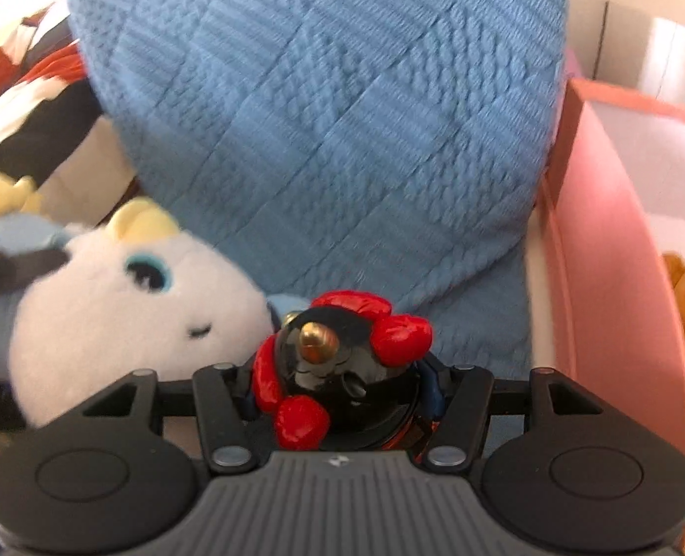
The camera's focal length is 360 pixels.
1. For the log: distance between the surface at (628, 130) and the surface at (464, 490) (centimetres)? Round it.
27
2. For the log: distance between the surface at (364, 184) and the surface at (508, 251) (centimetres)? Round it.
12
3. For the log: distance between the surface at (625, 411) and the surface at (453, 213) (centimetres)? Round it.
17
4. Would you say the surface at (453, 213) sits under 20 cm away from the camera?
No
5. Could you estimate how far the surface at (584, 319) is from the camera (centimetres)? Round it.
16
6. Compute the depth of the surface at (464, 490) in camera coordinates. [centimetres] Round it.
5
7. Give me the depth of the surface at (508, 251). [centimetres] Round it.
25
